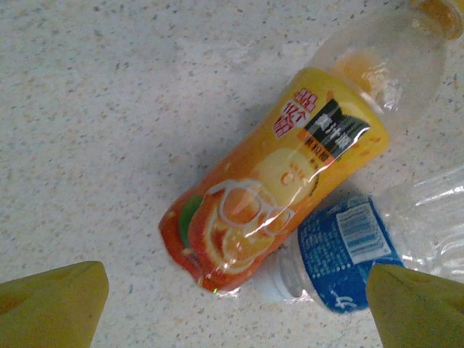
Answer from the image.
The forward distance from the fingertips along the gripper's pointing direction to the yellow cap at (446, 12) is 3.7 inches.
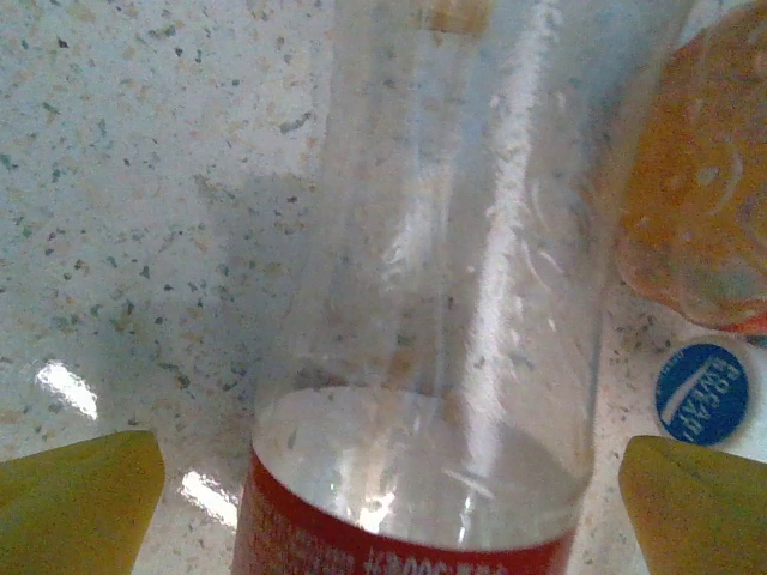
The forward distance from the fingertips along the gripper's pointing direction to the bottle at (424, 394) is 1.2 inches.
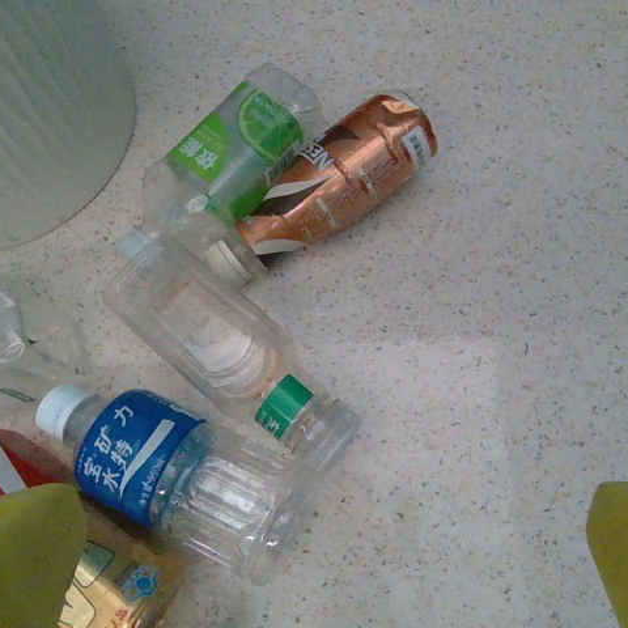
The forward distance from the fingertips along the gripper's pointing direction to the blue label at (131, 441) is 5.4 inches.
